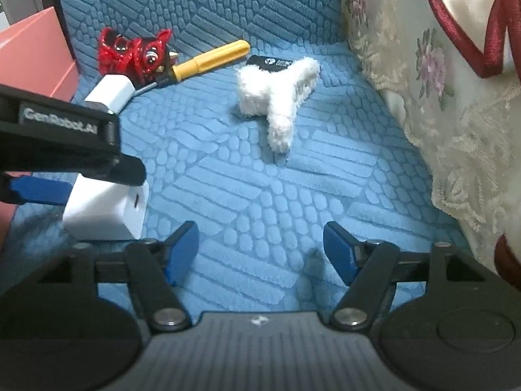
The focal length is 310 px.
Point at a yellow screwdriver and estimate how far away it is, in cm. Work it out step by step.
Position in the image: (222, 55)
Opposite edges: (145, 86), (249, 44)
Apparent size = √((249 - 145)² + (86 - 44)²) = 112 px
True size ≈ 12.9 cm
Depth = focal length × true size / apparent size = 310 × 12.9 / 112 = 35.7 cm
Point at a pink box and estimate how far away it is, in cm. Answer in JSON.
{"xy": [31, 57], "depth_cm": 25.6}
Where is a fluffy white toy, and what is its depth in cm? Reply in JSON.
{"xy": [273, 94], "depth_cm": 23.5}
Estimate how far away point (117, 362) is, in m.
0.040
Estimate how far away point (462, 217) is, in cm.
16.1
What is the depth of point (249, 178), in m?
0.226
